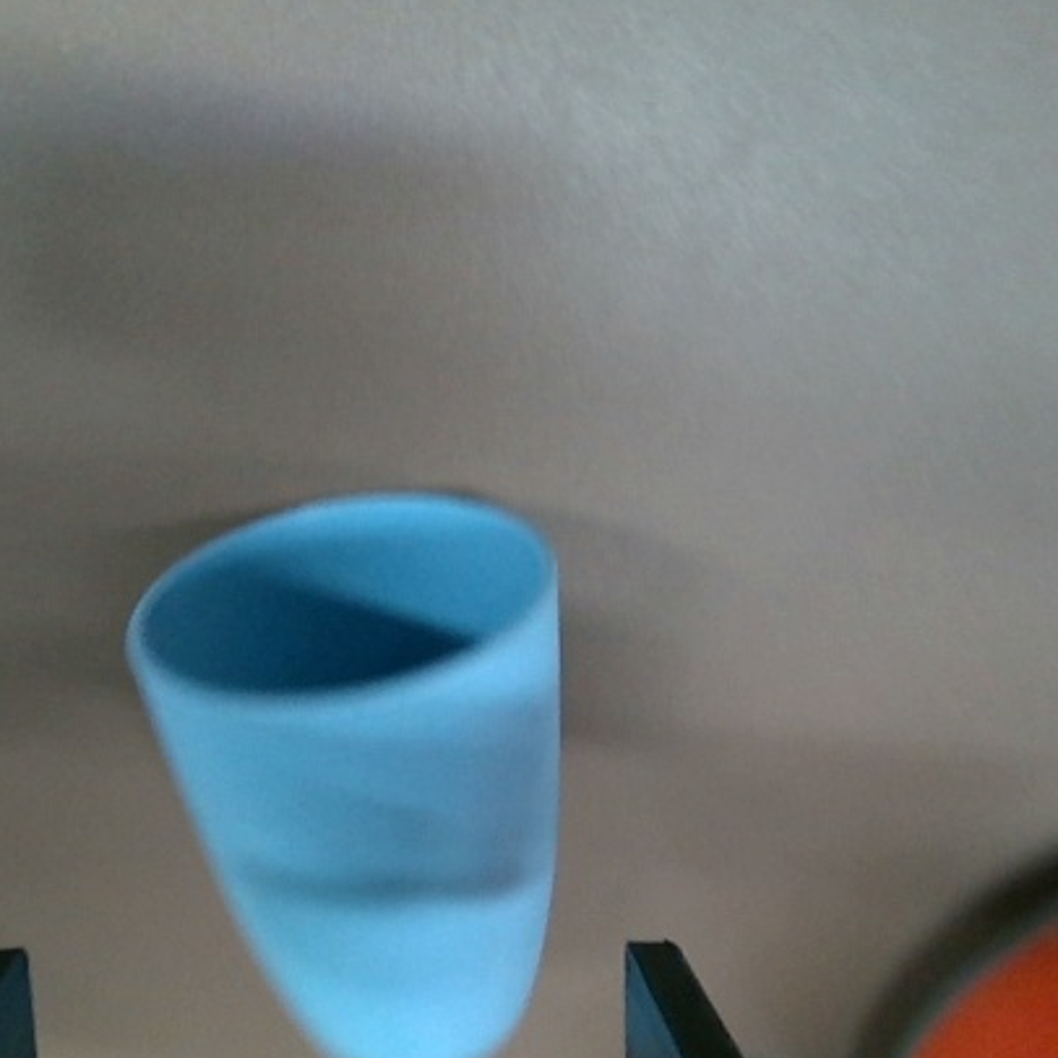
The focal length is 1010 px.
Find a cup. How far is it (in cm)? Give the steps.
Position in the image: (347, 663)
Edge pixels: (181, 789), (556, 789)
Apparent span = 556 - 181 = 375 px
Real span ≈ 7.4 cm
Depth = focal length * real span / apparent span = 1010 * 7.4 / 375 = 19.9 cm
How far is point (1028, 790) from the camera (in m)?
0.224
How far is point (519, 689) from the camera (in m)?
0.185
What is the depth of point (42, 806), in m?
0.236
